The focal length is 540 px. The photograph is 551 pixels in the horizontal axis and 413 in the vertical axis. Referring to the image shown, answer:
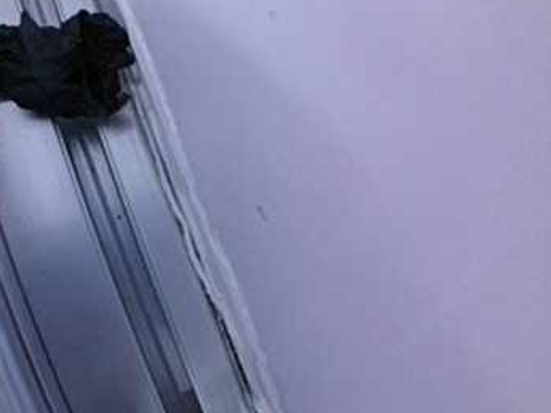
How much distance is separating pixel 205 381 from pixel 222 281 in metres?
0.03

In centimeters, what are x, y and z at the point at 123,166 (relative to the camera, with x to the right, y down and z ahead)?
(-3.5, -1.0, 12.3)

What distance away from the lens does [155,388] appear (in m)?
0.12

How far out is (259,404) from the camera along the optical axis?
0.12m

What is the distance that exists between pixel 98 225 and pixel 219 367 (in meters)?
0.04

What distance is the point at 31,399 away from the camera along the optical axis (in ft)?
0.28

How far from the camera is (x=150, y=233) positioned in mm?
123

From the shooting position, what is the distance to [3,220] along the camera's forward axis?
112mm

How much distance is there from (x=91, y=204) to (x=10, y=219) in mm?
19

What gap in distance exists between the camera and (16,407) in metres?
0.08

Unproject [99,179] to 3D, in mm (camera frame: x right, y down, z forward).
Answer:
(-40, -7, 121)

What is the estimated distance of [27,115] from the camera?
0.385 feet

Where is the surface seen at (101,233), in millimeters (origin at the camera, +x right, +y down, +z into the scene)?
(-40, 6, 120)

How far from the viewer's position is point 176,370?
0.394 ft

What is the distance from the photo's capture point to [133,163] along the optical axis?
0.12m

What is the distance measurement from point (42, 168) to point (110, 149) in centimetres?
1.7

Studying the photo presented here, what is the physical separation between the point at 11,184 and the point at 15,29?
3.5cm

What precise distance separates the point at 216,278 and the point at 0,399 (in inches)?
2.14
